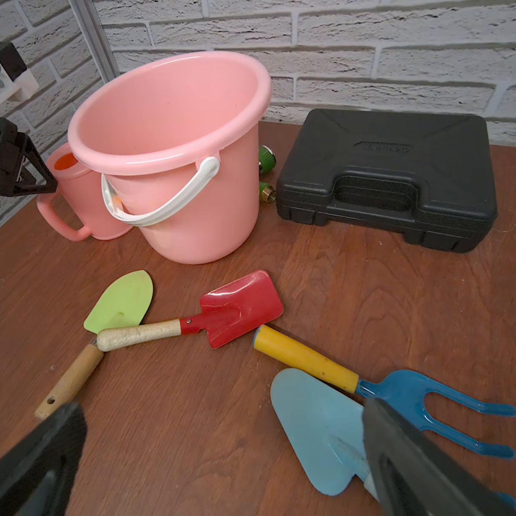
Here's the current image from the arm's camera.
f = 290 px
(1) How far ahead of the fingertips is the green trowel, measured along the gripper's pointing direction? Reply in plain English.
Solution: About 247 mm along the axis.
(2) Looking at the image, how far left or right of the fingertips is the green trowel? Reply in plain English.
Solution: About 144 mm left.
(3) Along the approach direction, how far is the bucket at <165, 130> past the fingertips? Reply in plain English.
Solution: Still 378 mm.
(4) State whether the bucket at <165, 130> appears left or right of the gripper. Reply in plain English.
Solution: Left, judging by the image.
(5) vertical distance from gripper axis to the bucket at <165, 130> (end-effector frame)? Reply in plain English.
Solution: That's 52 mm up, gripper frame.
